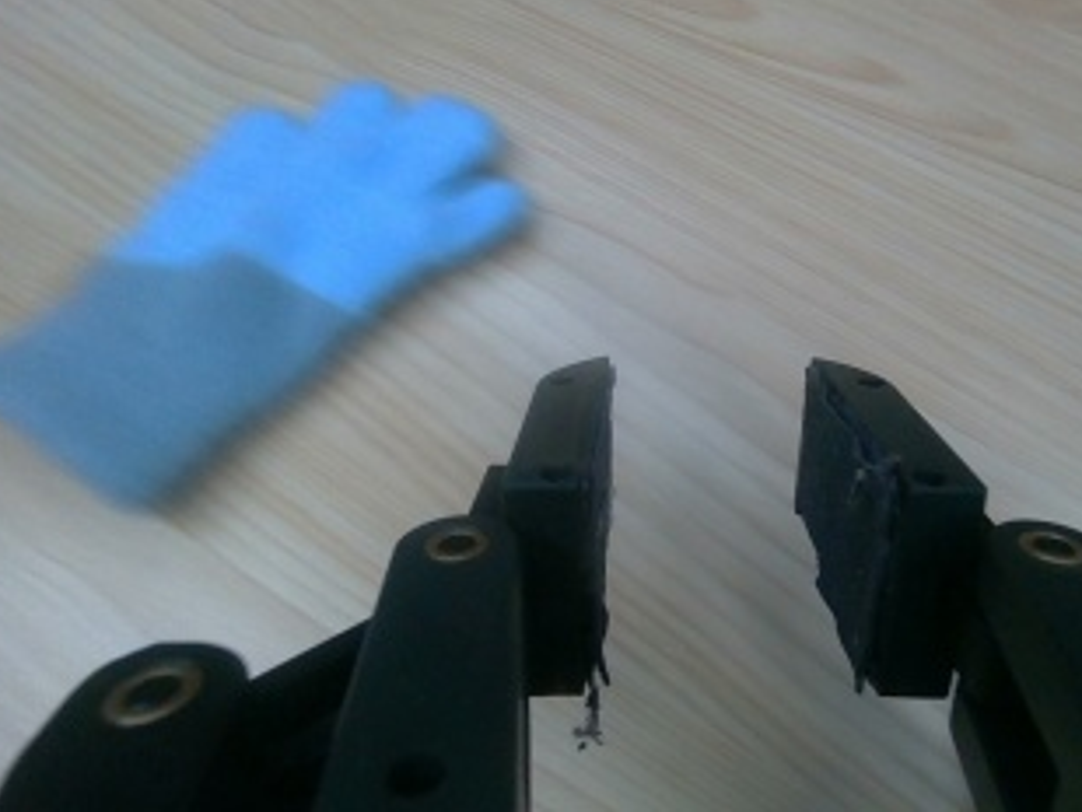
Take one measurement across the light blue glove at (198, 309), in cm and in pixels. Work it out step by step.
Real size ~ 12.8 cm
Endpoints: (32, 439), (464, 104)
Size in the image = sqrt((464 - 32)**2 + (439 - 104)**2) = 547 px
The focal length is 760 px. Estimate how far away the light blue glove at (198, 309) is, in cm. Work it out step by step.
Distance from the camera = focal length * real size / size in the image = 760 * 12.8 / 547 = 17.8 cm
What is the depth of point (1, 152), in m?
0.210
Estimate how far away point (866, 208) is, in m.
0.206
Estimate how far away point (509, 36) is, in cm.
23.3
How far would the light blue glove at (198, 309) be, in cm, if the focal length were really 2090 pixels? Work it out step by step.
Distance from the camera = focal length * real size / size in the image = 2090 * 12.8 / 547 = 48.9 cm
